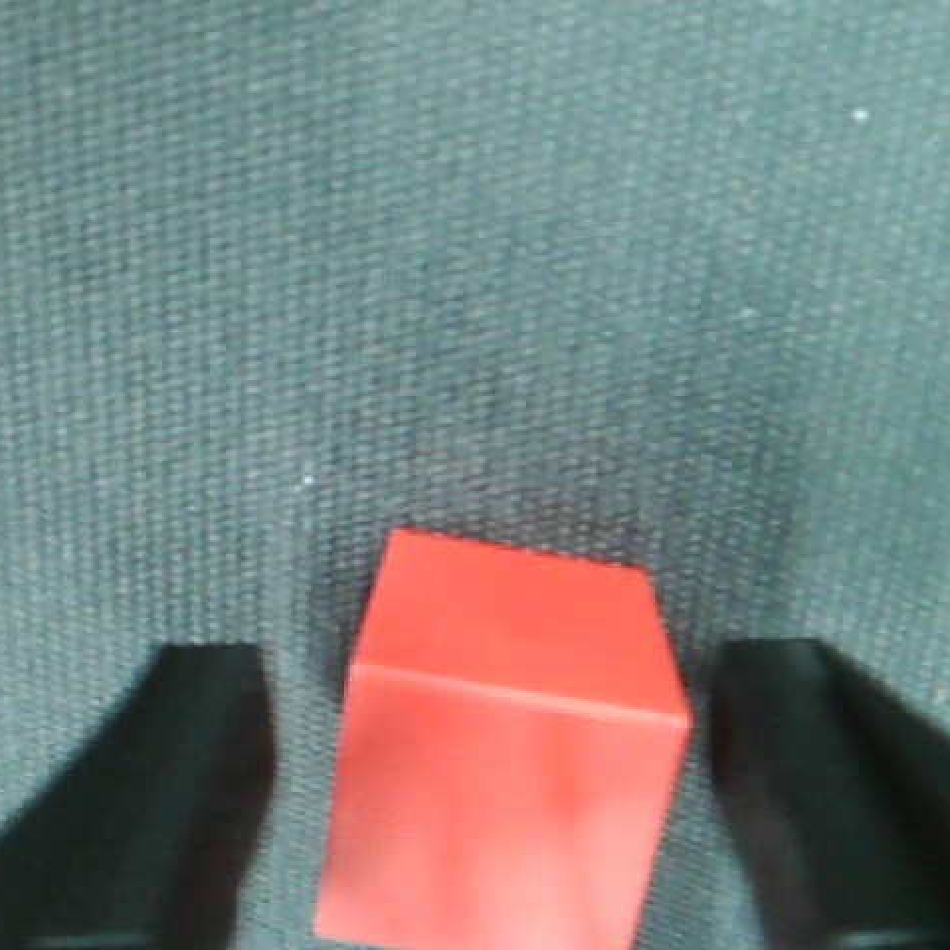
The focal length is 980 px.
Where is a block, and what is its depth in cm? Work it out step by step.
Location: (511, 749)
Edges: (341, 731), (678, 778)
Size in pixels = √((678 - 341)² + (778 - 731)²) = 340 px
Actual size ≈ 3.2 cm
Depth = focal length × actual size / size in pixels = 980 × 3.2 / 340 = 9.2 cm
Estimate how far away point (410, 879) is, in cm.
9.8
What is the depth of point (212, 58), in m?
0.096
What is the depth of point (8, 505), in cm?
11.1
